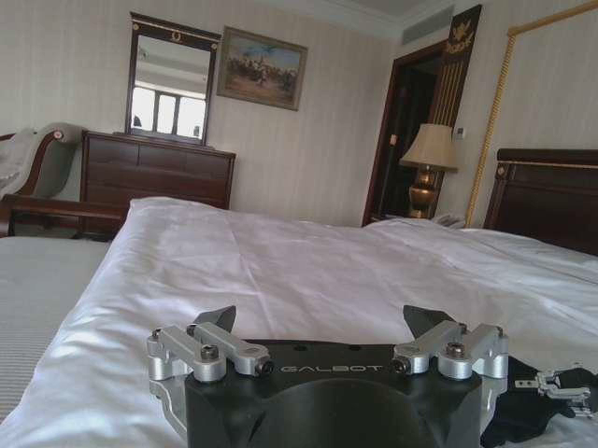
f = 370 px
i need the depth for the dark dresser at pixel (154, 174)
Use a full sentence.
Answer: The distance from the camera to the dark dresser at pixel (154, 174) is 299 cm.
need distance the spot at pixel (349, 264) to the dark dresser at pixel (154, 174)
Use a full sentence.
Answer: The direct distance between the spot at pixel (349, 264) and the dark dresser at pixel (154, 174) works out to 237 cm.
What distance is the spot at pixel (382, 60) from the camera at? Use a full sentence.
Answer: The distance from the camera to the spot at pixel (382, 60) is 386 cm.
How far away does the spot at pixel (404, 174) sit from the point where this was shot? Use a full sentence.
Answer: The spot at pixel (404, 174) is at a depth of 399 cm.
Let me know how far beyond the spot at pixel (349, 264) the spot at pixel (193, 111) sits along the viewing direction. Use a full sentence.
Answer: The depth of the spot at pixel (193, 111) exceeds that of the spot at pixel (349, 264) by 229 cm.
